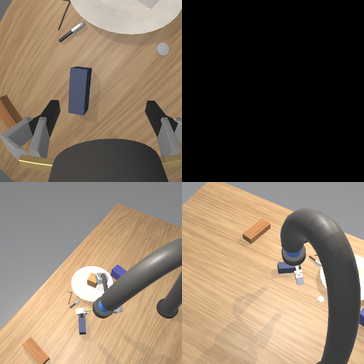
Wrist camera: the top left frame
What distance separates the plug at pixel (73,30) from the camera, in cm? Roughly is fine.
about 22 cm

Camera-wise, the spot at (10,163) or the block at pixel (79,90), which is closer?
the block at pixel (79,90)

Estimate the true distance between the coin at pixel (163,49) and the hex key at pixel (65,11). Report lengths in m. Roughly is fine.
about 0.18 m

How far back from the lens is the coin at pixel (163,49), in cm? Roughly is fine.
about 20 cm

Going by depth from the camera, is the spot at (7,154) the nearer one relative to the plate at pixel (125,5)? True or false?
false

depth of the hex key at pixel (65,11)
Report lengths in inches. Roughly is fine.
about 9 in

